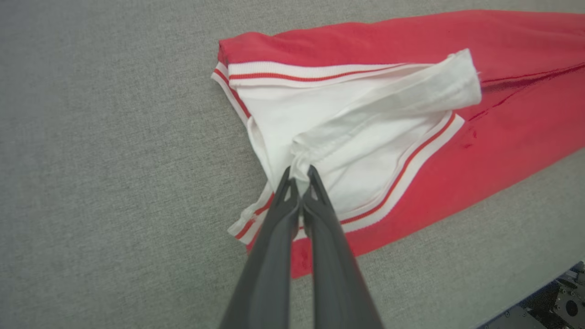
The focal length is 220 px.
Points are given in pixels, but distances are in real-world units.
A straight line from pixel column 82, row 265 to pixel column 233, row 66 would be 16.0 cm long.
Seen from the camera, of pixel column 440, row 52 and pixel column 153, row 318 the further one is pixel column 440, row 52.
Between pixel column 299, row 21 and pixel column 82, row 265, the nearer to the camera turns out to be pixel column 82, row 265.
Pixel column 233, row 66 sits 15.1 cm from the camera.
The distance from the camera to pixel column 214, row 129 is 15.5 cm.
Looking through the camera, pixel column 441, row 230 is about 15.6 cm away.
The estimated distance from pixel column 441, row 230 to pixel column 440, row 52 is 13.8 cm.
